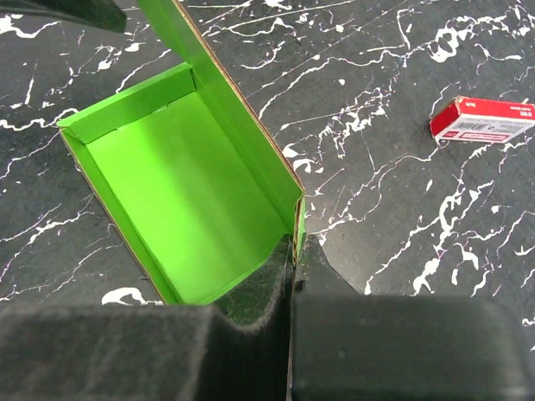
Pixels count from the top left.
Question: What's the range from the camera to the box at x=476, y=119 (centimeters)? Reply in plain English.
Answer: The box at x=476, y=119 appears at a camera distance of 26.9 cm.

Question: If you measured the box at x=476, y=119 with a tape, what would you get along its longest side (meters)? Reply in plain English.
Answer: From one end to the other, the box at x=476, y=119 is roughly 0.074 m.

